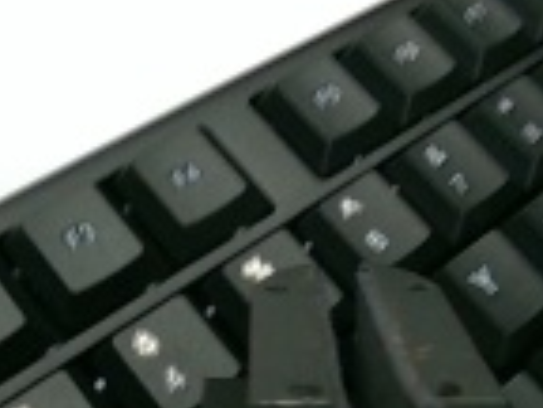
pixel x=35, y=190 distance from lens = 119mm
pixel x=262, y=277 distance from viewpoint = 115mm
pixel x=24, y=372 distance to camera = 106mm
